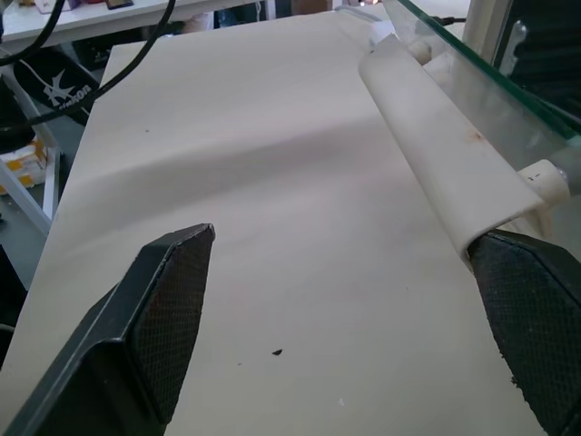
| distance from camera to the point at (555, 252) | 7.3 cm |
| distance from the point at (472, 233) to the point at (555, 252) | 2.2 cm |
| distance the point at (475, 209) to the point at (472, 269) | 1.6 cm |
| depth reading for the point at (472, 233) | 9.3 cm |
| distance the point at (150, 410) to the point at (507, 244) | 8.2 cm |
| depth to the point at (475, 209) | 9.6 cm |
